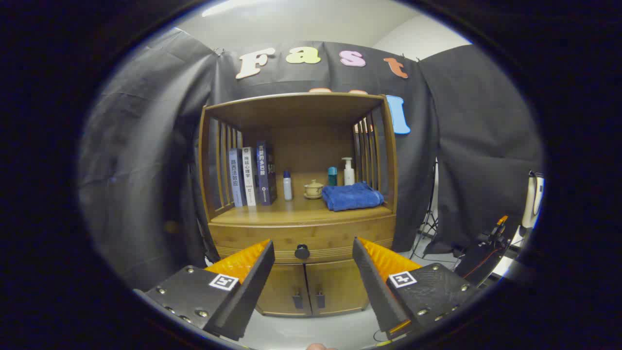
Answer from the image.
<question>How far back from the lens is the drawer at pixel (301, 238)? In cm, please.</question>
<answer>about 38.5 centimeters</answer>
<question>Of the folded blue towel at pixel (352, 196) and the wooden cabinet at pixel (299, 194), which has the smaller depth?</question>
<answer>the folded blue towel</answer>
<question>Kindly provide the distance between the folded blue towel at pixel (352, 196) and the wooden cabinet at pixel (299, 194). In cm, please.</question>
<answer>about 33.7 centimeters</answer>
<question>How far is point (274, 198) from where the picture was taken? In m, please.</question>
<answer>about 0.652 meters</answer>
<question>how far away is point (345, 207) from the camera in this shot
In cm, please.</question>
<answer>about 45.8 centimeters</answer>
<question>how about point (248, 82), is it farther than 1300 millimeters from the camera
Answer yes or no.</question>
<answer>no</answer>
